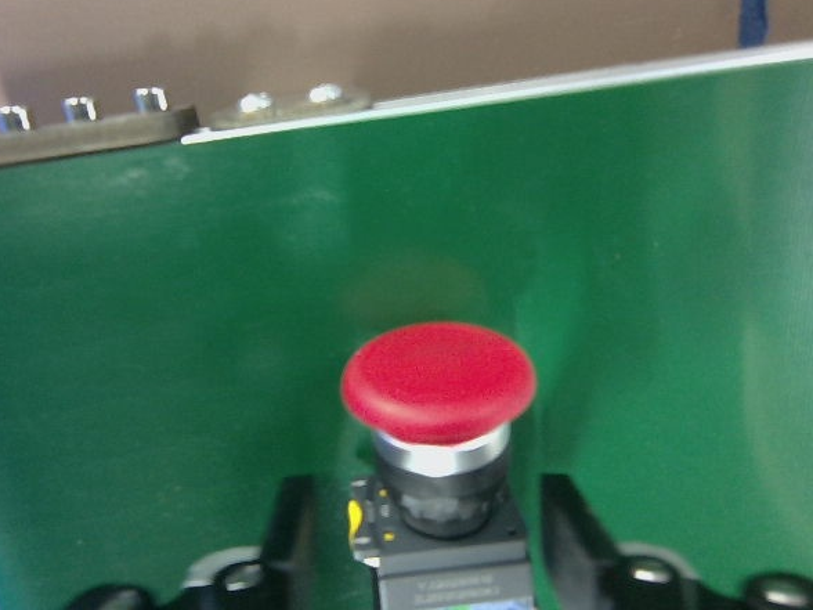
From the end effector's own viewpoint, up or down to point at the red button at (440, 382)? up
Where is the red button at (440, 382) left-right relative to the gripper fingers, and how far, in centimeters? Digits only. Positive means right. +0.1
